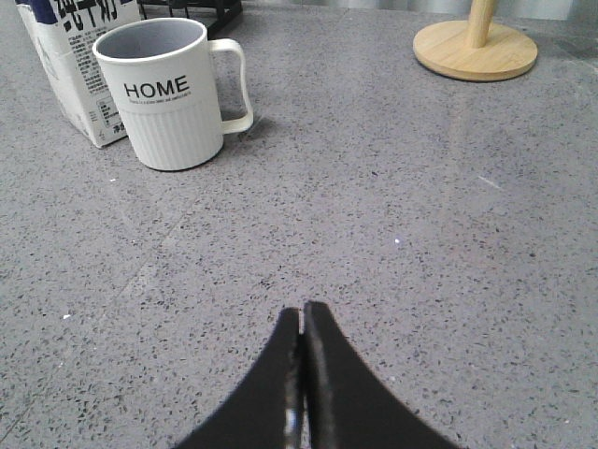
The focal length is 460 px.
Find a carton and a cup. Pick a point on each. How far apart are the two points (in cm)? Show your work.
Carton: at (63, 27), depth ~ 32.9 cm
Cup: at (154, 61), depth ~ 30.4 cm
Gap in the image plane ~ 8.0 cm
Depth gap = 32.9 - 30.4 = 2.5 cm
Straight-line distance = sqrt(gap in the image plane**2 + depth gap**2) = sqrt(8.0**2 + 2.5**2) = 8.4 cm
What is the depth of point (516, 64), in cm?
44.2
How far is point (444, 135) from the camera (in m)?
0.385
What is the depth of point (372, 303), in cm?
26.2
